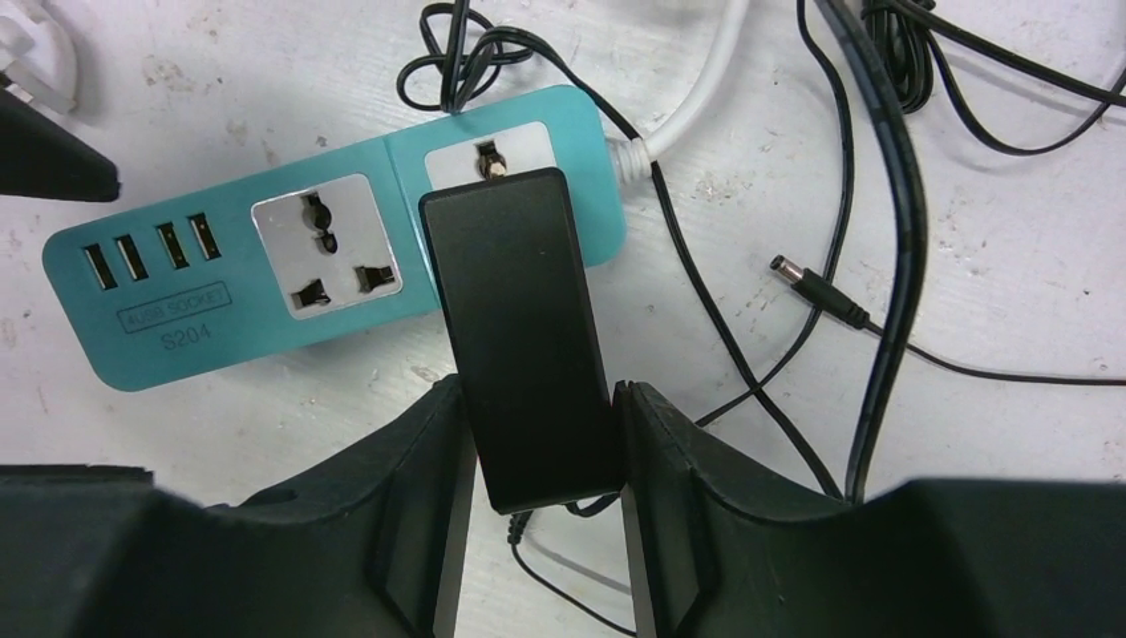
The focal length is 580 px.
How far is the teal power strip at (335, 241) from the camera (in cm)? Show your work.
Physical size ~ 4.8 cm
Edges: (312, 158), (360, 329)
Size in the image = sqrt((360 - 312)**2 + (329 - 158)**2) = 178 px
Depth = focal length * physical size / size in the image = 580 * 4.8 / 178 = 15.6 cm
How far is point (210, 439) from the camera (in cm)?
22.3
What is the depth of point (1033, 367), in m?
0.185
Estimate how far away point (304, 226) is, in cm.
15.5
